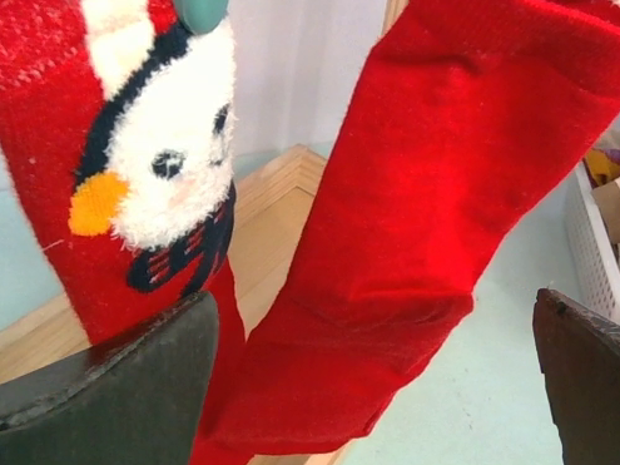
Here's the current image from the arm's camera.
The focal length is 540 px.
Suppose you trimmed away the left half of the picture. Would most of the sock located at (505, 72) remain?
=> Yes
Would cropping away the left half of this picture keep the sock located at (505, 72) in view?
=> Yes
